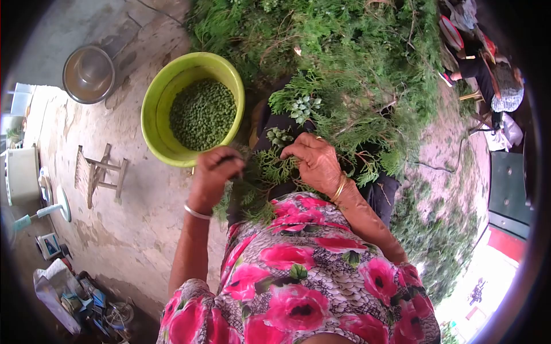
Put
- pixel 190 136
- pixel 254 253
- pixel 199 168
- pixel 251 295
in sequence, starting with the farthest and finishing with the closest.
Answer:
pixel 190 136, pixel 199 168, pixel 254 253, pixel 251 295

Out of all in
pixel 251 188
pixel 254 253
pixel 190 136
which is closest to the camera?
pixel 254 253

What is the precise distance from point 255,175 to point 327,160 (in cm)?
13.8

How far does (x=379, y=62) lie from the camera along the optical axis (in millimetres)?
650

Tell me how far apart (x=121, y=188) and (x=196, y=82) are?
2.591 ft

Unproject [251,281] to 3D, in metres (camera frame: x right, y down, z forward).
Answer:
(-0.019, 0.130, 0.166)

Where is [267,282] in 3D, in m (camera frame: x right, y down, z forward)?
(0.000, 0.127, 0.160)

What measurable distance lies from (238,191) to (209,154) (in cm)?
8.3

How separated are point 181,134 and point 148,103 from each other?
0.711 ft

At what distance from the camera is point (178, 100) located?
28.72 inches

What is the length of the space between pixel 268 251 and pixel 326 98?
30.6 cm

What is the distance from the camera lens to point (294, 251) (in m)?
0.193

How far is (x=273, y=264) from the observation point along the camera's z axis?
181 millimetres

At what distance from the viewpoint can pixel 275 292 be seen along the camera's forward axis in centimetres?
15.1

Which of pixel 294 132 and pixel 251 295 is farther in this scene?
pixel 294 132

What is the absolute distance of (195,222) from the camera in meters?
0.272

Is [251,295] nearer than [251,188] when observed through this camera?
Yes

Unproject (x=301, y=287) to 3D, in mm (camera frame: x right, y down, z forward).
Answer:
(36, 132, 154)

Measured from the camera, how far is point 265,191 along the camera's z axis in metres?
0.329

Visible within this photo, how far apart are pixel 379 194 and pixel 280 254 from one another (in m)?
0.269

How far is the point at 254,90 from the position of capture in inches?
29.73

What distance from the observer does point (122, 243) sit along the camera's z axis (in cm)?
84.8

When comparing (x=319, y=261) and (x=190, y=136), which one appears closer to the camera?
(x=319, y=261)
